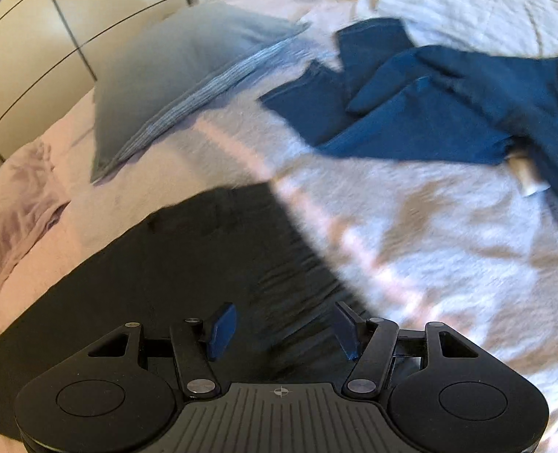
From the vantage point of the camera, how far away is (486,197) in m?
0.209

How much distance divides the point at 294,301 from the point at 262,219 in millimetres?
88

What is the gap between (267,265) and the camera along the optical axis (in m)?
0.228

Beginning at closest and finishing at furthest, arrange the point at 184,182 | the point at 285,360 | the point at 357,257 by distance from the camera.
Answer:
the point at 285,360
the point at 357,257
the point at 184,182

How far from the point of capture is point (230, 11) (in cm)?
35.0

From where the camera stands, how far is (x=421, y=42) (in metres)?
0.292

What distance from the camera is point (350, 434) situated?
0.040 metres

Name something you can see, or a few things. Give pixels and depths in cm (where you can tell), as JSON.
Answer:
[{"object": "black garment", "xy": [164, 267], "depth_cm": 25.1}, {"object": "small white tag", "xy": [530, 175]}, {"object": "grey pillow", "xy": [178, 72], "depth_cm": 35.5}, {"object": "bedcover", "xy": [428, 245], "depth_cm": 20.5}]

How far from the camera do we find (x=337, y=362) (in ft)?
0.562

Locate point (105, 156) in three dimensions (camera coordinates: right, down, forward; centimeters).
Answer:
(-28.3, -11.8, 37.2)

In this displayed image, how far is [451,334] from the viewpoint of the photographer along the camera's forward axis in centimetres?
7.2

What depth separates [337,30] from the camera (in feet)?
1.168

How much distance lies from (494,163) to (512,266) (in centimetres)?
12.0

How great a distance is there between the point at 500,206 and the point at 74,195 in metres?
0.603

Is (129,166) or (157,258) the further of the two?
(129,166)

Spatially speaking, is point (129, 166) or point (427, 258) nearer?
point (427, 258)

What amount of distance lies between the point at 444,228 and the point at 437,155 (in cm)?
8.4

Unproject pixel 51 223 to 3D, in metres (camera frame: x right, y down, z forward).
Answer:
(-0.406, -0.013, 0.362)
